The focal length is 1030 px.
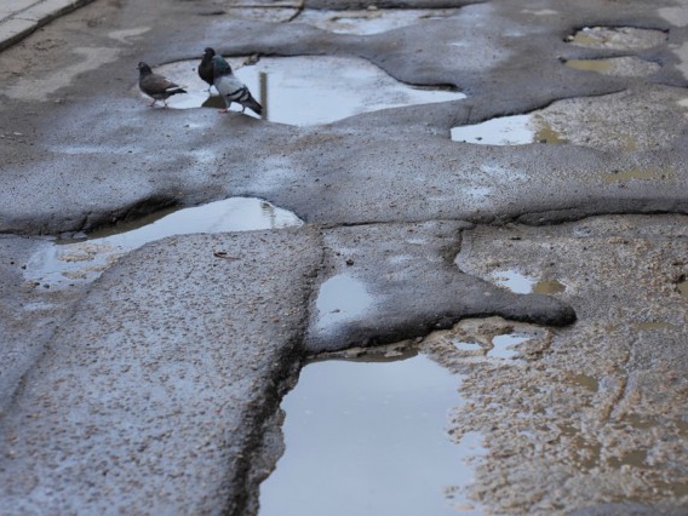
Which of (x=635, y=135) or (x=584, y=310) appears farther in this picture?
(x=635, y=135)

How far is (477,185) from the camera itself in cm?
611

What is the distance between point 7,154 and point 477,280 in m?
3.59

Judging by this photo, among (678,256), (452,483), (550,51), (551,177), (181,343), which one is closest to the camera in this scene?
(452,483)

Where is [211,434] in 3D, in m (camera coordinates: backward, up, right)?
(-3.63, -0.62, -0.47)

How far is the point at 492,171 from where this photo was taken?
6.36 metres

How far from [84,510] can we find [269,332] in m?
1.33

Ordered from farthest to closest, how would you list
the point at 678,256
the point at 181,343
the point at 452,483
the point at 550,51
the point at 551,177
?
the point at 550,51 > the point at 551,177 > the point at 678,256 > the point at 181,343 > the point at 452,483

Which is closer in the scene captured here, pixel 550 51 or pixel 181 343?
pixel 181 343

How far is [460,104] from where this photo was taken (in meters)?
7.72

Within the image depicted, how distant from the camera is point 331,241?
539 centimetres

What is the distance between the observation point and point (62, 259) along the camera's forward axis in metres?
5.32

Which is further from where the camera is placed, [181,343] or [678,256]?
[678,256]

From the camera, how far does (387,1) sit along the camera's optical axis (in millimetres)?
11362

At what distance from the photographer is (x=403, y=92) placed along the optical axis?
8.21 metres

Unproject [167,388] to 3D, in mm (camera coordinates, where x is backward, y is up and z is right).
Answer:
(-3943, -496, -671)

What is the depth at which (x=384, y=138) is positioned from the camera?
23.2 feet

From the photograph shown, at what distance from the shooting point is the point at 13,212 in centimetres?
587

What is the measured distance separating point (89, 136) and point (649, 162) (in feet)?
12.5

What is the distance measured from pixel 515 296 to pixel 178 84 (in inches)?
189

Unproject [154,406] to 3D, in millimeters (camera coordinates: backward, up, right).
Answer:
(-3814, -547, -699)

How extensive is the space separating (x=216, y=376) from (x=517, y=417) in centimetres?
117

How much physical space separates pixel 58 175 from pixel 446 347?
10.5 feet
